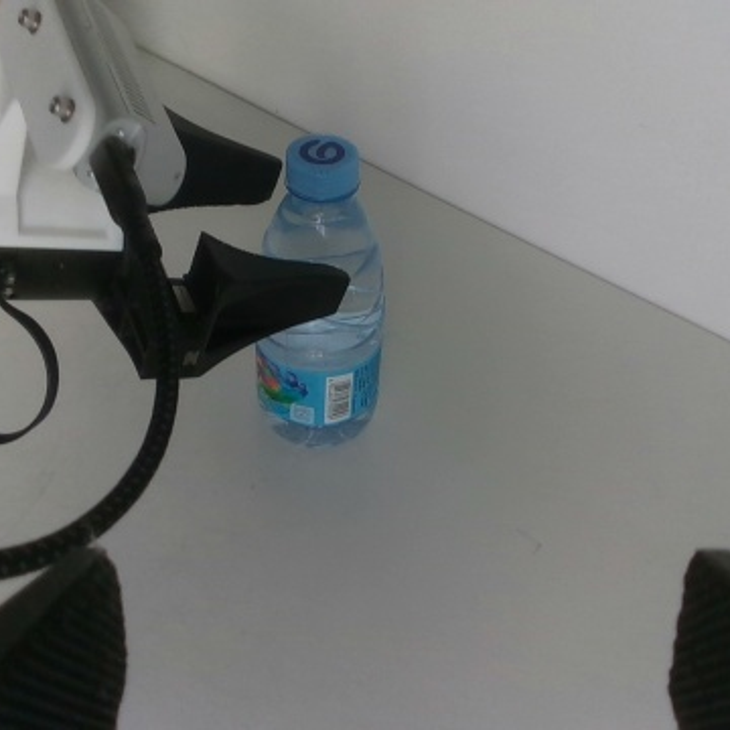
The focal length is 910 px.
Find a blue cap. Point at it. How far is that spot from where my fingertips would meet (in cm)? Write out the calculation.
Where the fingertips would meet: at (400, 616), depth ~ 11.9 cm
Blue cap: at (323, 161), depth ~ 39.4 cm
Ahead = object depth - fingertip depth = 39.4 - 11.9 = 27.5 cm
Right of the fingertips ~ -1.6 cm
Down from the fingertips ~ -12.2 cm
Distance = sqrt(ahead**2 + right**2 + down**2) = sqrt(27.5**2 + (-1.6)**2 + (-12.2)**2) = 30.1 cm
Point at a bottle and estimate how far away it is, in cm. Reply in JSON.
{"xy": [319, 357], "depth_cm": 44.0}
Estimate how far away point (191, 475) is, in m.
0.475
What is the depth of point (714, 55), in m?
0.484
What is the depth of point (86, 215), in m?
0.295
